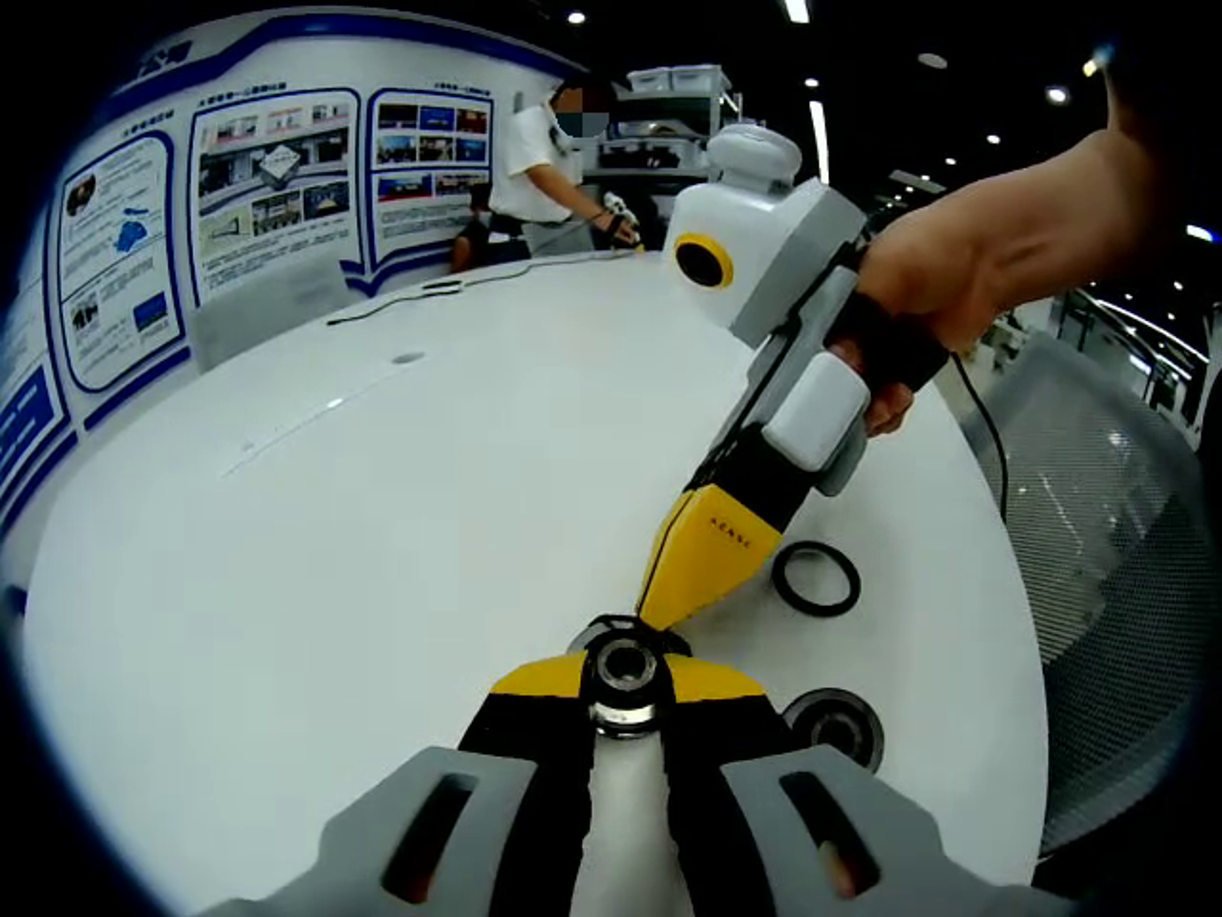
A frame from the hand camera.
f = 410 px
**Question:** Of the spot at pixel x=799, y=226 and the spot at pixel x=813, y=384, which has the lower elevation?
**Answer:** the spot at pixel x=813, y=384

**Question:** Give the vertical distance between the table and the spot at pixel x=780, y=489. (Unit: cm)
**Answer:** 7.4 centimeters

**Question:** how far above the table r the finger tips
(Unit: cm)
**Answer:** 2.7 centimeters

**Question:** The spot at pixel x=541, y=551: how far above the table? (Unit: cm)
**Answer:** 0.0 centimeters

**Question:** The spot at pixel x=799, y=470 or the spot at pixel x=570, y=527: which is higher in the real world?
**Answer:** the spot at pixel x=799, y=470

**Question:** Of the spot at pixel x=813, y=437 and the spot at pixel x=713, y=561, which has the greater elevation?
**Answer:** the spot at pixel x=813, y=437

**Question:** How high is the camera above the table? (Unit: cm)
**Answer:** 14.1 centimeters

